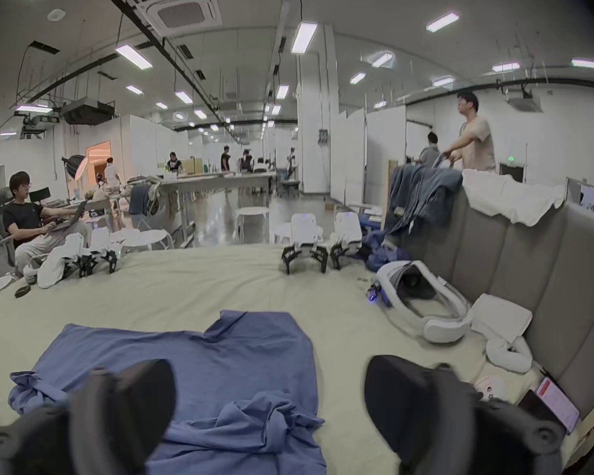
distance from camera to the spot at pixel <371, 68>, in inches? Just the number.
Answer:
224.8
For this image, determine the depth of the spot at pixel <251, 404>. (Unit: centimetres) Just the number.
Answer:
25.4
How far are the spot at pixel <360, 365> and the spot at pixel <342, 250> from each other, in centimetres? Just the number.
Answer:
48.5
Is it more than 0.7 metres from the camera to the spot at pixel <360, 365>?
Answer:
no
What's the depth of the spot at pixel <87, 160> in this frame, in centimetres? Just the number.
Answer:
476.2
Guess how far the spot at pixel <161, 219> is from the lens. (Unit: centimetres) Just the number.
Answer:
235.3
